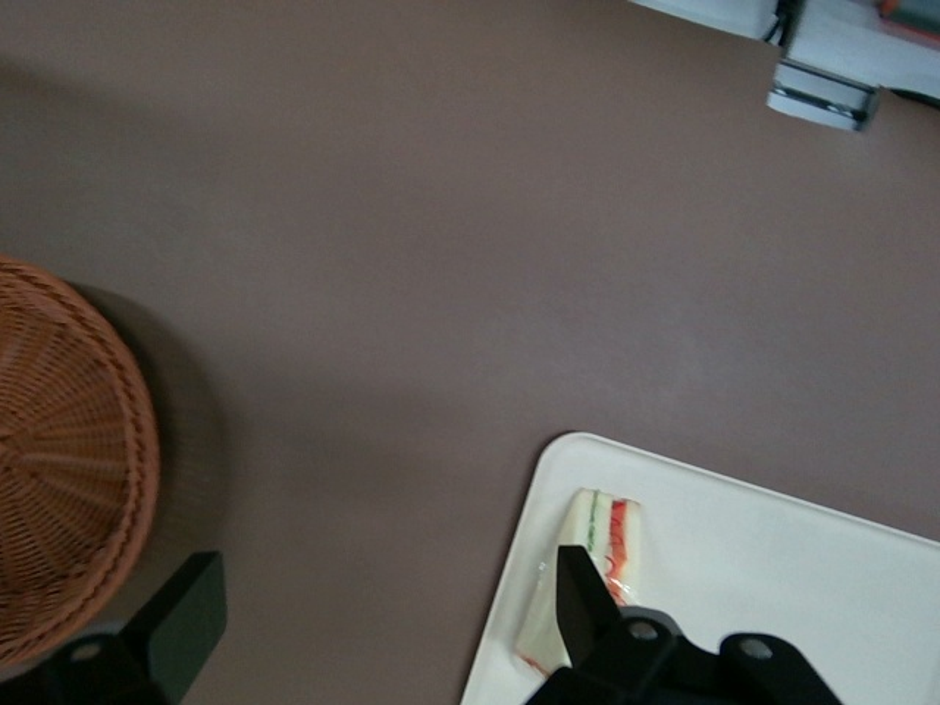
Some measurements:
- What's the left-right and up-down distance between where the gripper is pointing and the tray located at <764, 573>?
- Right by 24.2 centimeters; down by 16.0 centimeters
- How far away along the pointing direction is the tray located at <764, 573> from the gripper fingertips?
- 25.7 centimeters
